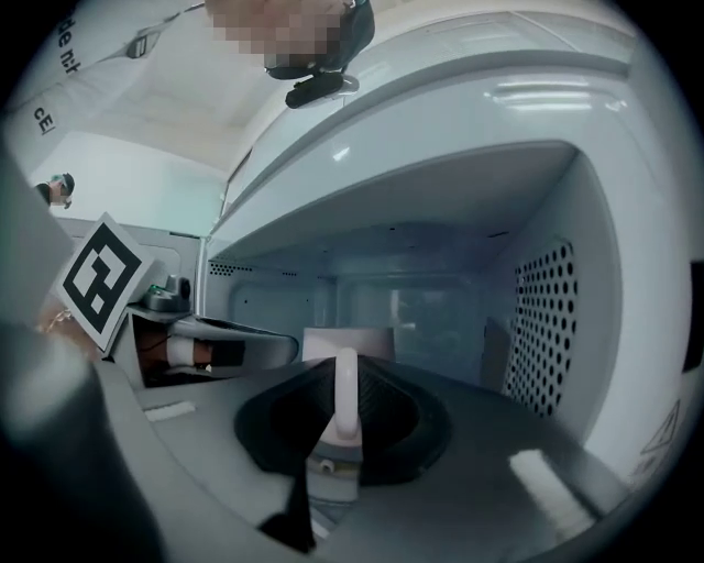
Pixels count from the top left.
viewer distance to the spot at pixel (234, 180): 1.940 metres.
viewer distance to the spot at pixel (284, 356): 0.126 metres.
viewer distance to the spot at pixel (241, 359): 0.096 metres.
